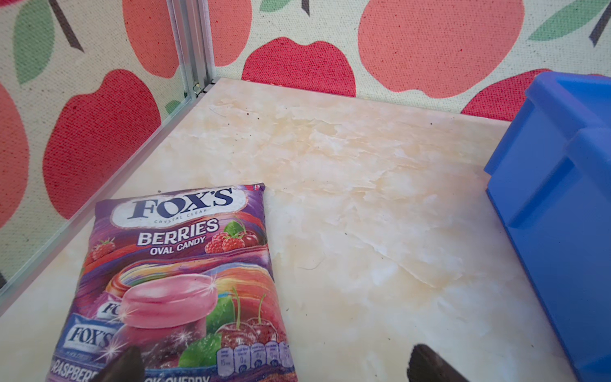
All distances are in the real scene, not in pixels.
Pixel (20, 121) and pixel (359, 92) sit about 40.1 centimetres from each other.
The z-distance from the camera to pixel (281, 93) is 38.9 centimetres.
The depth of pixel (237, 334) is 13.5 centimetres.
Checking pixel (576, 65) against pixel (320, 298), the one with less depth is pixel (320, 298).
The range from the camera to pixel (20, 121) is 20.2 centimetres.
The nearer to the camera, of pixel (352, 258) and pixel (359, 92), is pixel (352, 258).
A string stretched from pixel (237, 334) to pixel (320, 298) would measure 6.7 centimetres.
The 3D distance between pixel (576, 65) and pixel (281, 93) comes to 36.6 centimetres.
